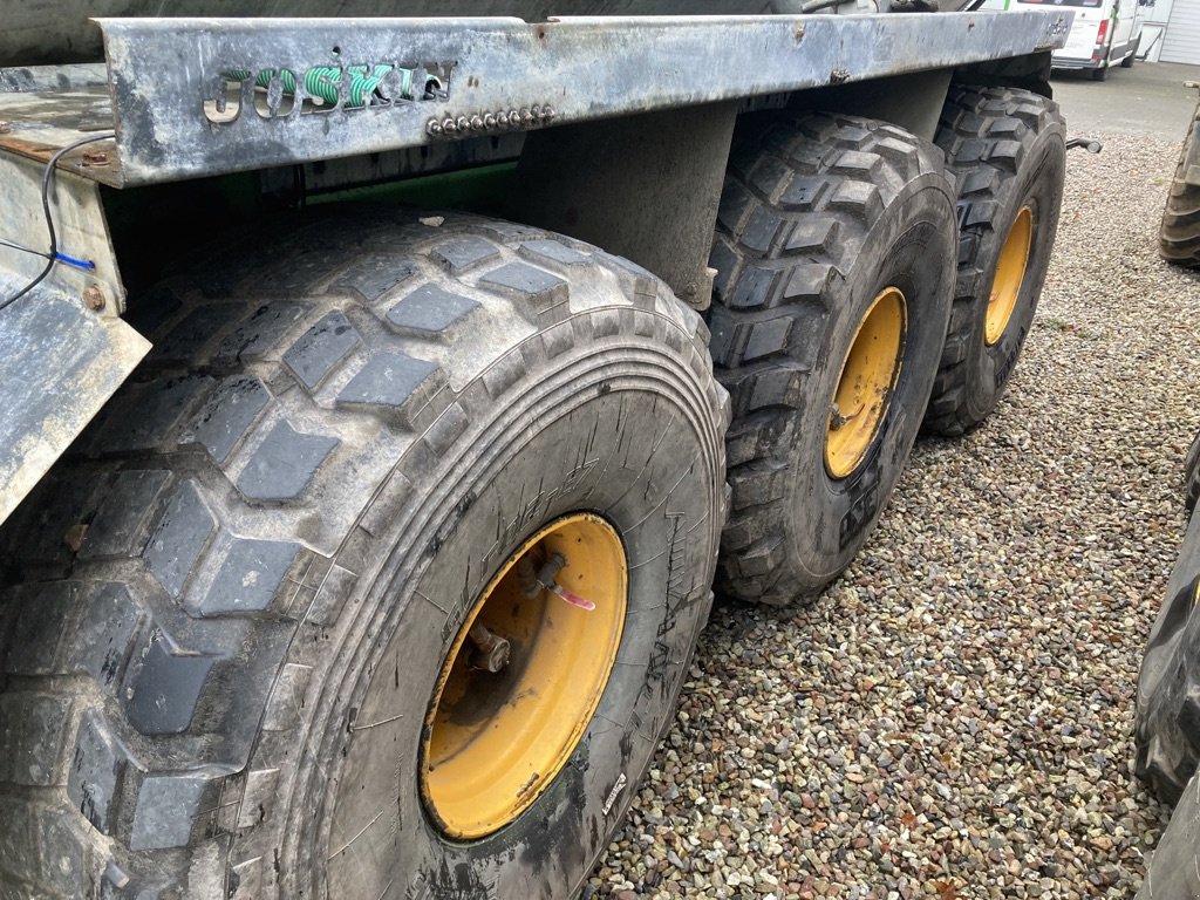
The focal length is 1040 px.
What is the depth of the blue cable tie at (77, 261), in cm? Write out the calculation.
Endpoints: (55, 256), (95, 268)
Real span: about 3.9 cm
Span in the image = sqrt((95 - 55)^2 + (268 - 256)^2) = 42 px
Depth = focal length * real span / span in the image = 1040 * 3.9 / 42 = 96.6 cm
